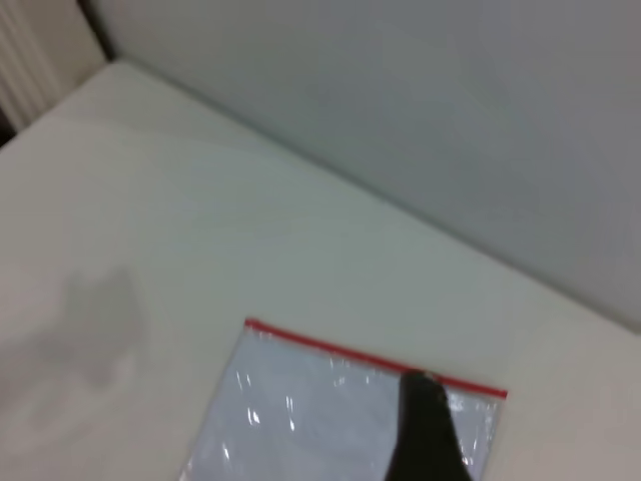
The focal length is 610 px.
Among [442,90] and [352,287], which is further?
[352,287]

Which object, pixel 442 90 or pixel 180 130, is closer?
pixel 442 90

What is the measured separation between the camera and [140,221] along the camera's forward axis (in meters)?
0.880

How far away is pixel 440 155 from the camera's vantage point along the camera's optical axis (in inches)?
27.59

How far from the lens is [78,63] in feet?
3.466

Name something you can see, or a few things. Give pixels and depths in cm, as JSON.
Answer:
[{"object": "bag", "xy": [311, 420], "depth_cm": 69.8}, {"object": "grey wall", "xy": [401, 99], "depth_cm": 66.6}]

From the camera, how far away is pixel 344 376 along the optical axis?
0.722m

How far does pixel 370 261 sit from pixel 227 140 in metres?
0.314

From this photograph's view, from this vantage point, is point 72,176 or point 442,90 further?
point 72,176

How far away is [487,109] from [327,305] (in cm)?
31.5

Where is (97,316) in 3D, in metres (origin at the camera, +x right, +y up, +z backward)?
(-0.285, -0.093, -0.804)

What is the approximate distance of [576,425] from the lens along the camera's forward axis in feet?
2.183

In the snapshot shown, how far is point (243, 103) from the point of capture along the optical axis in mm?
916

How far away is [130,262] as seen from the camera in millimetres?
844

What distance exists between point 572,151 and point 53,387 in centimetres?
64.5

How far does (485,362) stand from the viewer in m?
0.713

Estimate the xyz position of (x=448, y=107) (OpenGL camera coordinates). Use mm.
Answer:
(136, 141, -626)

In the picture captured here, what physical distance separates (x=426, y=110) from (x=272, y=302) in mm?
308
